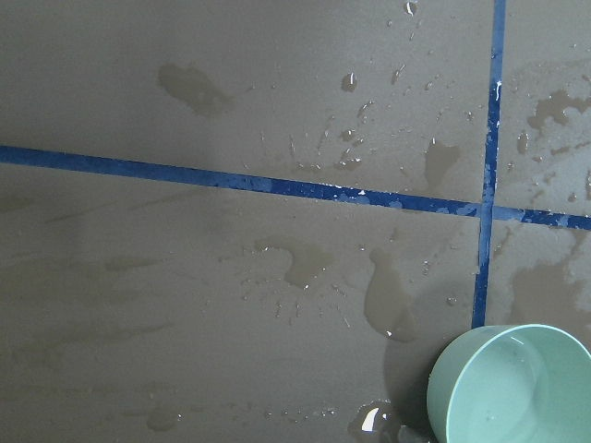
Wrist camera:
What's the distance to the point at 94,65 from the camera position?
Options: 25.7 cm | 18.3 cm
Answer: 25.7 cm
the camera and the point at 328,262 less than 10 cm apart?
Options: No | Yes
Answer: No
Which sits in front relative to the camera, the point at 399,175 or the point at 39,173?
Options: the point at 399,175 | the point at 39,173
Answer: the point at 39,173
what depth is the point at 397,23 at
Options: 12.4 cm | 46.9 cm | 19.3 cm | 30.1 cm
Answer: 30.1 cm
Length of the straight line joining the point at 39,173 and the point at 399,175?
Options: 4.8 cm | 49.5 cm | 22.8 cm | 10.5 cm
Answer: 22.8 cm
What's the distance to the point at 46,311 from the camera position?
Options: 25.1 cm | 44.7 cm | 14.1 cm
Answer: 25.1 cm
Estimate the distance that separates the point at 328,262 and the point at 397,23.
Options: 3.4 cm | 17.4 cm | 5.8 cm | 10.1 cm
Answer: 17.4 cm
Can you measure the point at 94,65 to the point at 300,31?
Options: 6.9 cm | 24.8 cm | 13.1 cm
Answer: 13.1 cm
